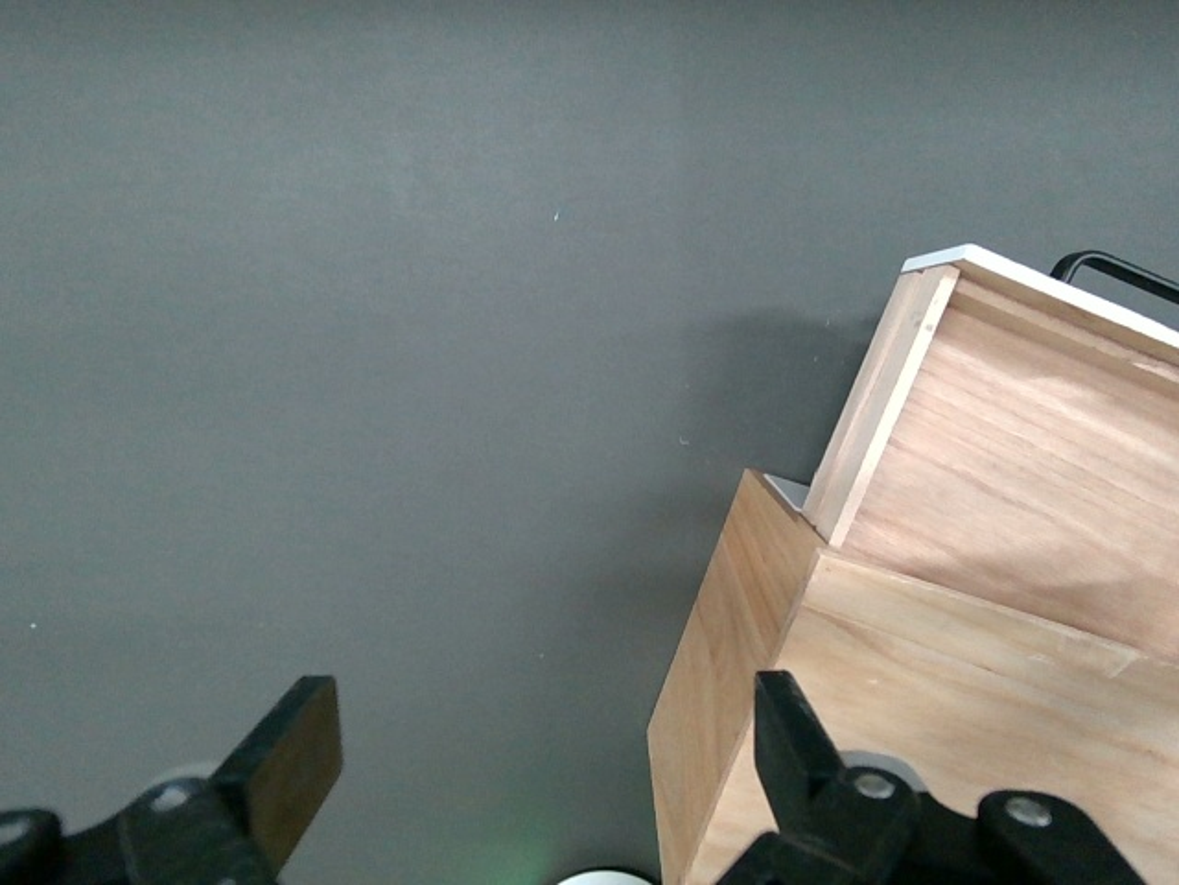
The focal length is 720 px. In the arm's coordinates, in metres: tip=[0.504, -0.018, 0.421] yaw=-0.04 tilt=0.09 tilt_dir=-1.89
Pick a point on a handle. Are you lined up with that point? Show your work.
Handle: pixel (1111, 266)
Where the gripper would land: (595, 434)
Error right in the image ≈ 0.309 m
Error up in the image ≈ 0.116 m
Image right, in the arm's axes = (cos(yaw), sin(yaw)) = (cos(-0.04), sin(-0.04)) = (0.999, -0.040)
Image up, in the arm's axes = (-sin(yaw), cos(yaw)) = (0.040, 0.999)
Move = error right · image right + error up · image up = 0.309 · (0.999, -0.040) + 0.116 · (0.040, 0.999) = (0.313, 0.104) m
Target = tip + move = (0.504, -0.018) + (0.313, 0.104) = (0.817, 0.086) m
Length of the move = √(0.313² + 0.104²) = 0.330 m
Lined up (within 0.02 m)? 0.330 ≥ 0.02, so no
